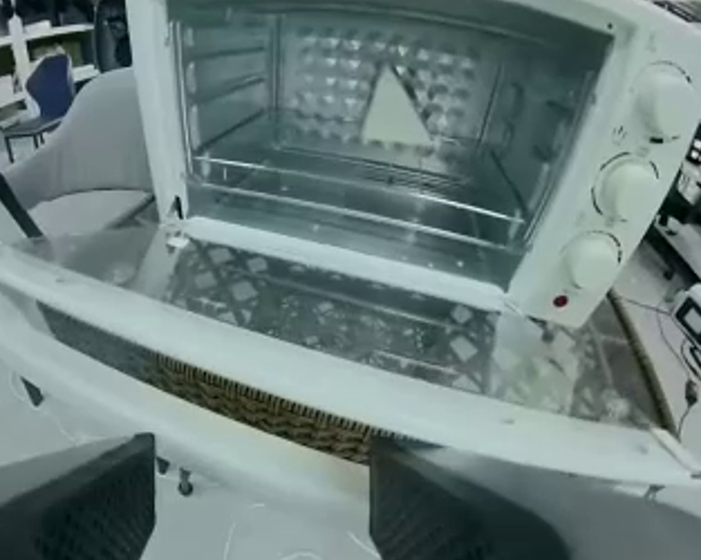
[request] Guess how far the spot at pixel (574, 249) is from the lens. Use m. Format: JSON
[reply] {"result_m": 0.250}
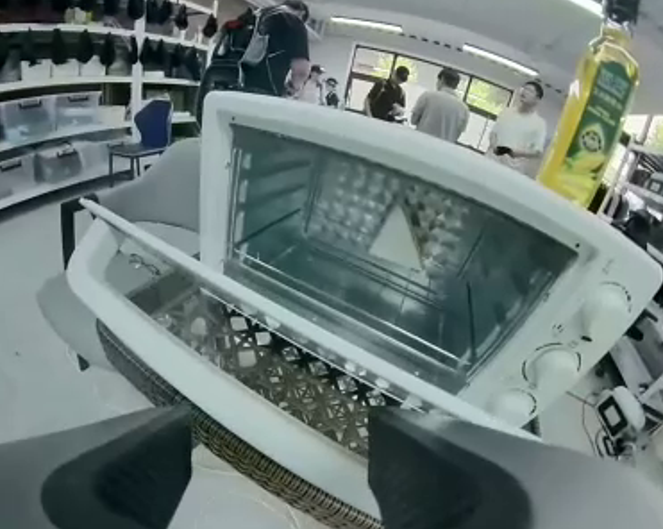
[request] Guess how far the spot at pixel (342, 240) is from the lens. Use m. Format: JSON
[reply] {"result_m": 0.516}
